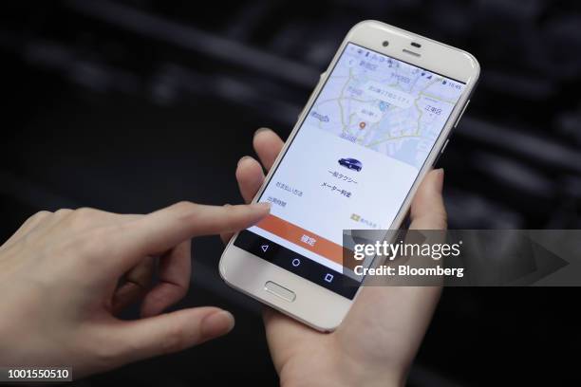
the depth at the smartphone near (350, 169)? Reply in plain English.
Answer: Looking through the camera, the smartphone near (350, 169) is about 39.1 centimetres away.
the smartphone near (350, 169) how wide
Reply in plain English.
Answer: The smartphone near (350, 169) measures 6.1 centimetres across.
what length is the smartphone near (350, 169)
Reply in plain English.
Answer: The overall length of the smartphone near (350, 169) works out to 14.0 centimetres.
